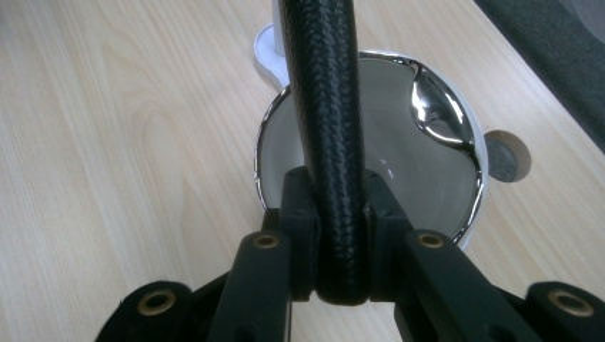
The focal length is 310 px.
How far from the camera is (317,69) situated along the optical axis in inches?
3.20

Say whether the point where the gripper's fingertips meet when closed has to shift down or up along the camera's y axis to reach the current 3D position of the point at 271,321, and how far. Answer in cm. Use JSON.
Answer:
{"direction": "down", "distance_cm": 1.7}

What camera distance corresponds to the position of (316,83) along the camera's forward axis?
8.2 cm

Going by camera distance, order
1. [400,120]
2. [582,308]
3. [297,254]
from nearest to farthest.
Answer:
[582,308] → [297,254] → [400,120]

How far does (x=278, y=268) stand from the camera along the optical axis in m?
0.061

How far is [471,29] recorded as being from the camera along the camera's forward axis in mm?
304

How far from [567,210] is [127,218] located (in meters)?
0.361

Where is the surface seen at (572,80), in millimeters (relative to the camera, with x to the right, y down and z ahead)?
(875, -292, 995)

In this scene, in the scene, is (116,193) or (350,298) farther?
(116,193)

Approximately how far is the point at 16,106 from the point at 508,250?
1.420 feet

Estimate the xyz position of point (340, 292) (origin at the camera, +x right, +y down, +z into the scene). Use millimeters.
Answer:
(11, 34, 85)

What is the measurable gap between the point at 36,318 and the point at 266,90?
0.247 metres

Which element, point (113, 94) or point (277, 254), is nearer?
point (277, 254)

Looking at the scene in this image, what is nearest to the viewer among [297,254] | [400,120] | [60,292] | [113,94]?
[297,254]

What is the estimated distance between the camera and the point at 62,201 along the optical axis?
0.813 feet

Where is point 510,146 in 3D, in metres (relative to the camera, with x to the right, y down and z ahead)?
(0.186, -0.022, 0.275)

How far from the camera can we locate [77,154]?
0.259 meters

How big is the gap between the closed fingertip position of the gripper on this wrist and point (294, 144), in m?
0.092

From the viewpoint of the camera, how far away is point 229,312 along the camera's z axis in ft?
0.165

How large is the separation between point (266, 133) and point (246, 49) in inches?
5.61

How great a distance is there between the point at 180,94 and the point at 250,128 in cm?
7.2

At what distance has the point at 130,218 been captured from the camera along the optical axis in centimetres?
24.6

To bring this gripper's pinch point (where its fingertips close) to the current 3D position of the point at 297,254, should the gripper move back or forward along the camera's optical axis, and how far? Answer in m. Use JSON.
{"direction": "back", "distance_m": 0.036}

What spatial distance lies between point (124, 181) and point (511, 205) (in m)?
0.321

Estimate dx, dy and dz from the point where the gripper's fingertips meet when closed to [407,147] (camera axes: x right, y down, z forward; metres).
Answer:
(0.047, -0.019, 0.052)

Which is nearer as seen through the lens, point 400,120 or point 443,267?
point 443,267

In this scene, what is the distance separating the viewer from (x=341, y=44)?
0.081 metres
